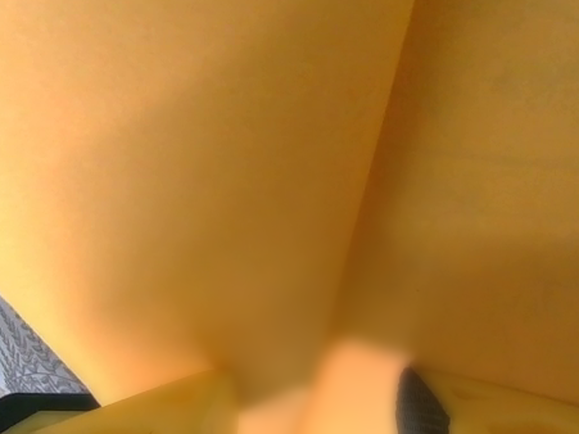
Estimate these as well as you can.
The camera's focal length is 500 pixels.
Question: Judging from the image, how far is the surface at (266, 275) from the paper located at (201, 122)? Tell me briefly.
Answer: The distance is about 29 mm.

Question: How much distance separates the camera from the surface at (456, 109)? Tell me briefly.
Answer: Maybe 70 mm.

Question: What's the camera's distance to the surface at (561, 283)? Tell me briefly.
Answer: Estimated at 68 mm.

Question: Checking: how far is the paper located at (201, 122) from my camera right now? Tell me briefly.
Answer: It's about 81 mm away.

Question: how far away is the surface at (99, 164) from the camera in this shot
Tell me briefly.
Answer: That's 91 mm.

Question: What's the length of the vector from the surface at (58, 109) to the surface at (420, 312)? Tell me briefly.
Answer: Around 73 mm, point to point.

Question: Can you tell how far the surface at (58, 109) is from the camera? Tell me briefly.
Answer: The camera is 90 mm from the surface at (58, 109).

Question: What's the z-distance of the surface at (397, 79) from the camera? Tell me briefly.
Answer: 75 mm or so.

